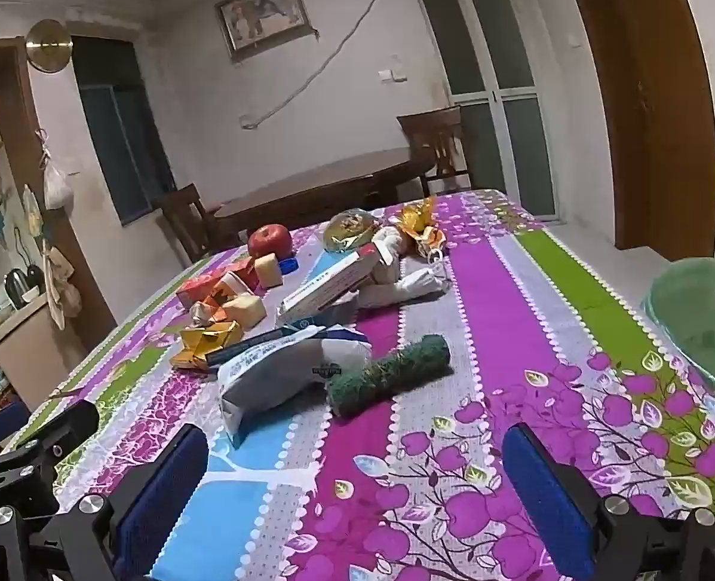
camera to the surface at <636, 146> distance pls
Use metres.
1.60
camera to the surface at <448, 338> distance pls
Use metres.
0.31
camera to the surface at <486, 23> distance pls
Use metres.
2.00
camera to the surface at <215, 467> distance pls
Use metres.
0.23
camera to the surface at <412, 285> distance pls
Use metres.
0.38
